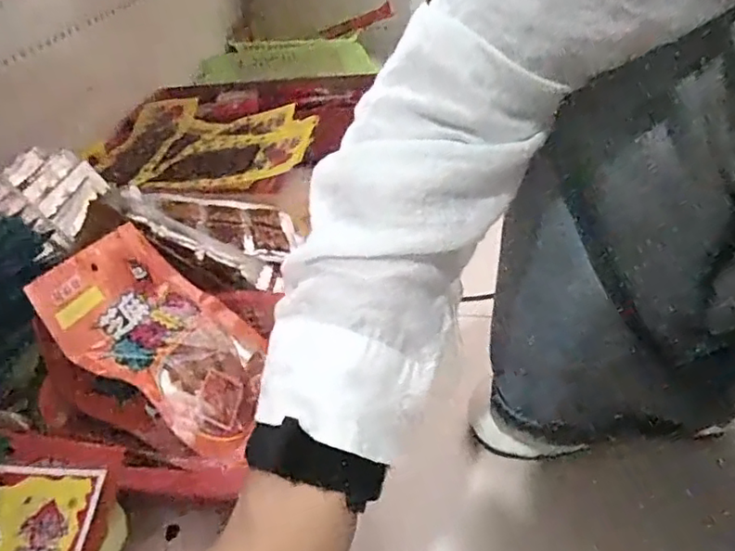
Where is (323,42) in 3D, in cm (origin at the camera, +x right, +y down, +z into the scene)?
(-7.8, -41.3, 103.3)

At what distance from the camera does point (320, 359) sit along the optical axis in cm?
25.6

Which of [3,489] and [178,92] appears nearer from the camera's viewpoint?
[3,489]

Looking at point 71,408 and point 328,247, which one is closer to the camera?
point 328,247

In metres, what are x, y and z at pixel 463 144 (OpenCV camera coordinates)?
(0.042, -0.058, 0.263)

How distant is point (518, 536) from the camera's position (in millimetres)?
505

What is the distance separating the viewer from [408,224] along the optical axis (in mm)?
266

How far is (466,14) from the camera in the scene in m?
0.251

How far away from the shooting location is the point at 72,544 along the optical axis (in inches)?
11.58

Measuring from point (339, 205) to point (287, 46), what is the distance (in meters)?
0.854

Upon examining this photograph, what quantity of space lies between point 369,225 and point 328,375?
0.222 ft

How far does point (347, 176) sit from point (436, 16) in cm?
8.2

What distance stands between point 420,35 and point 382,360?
149 mm

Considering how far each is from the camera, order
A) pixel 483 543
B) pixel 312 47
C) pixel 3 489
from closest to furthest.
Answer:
pixel 3 489, pixel 483 543, pixel 312 47

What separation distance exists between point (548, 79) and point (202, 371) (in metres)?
0.267

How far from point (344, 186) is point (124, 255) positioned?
0.210m

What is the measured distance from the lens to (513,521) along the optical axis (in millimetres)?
513

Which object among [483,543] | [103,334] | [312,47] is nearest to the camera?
[103,334]

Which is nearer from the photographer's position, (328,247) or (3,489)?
(328,247)

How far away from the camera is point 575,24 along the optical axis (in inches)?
9.21

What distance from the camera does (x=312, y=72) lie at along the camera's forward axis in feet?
3.540

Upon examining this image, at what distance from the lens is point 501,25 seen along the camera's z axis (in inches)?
9.54

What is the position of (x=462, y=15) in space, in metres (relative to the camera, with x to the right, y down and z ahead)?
(0.041, -0.112, 0.253)
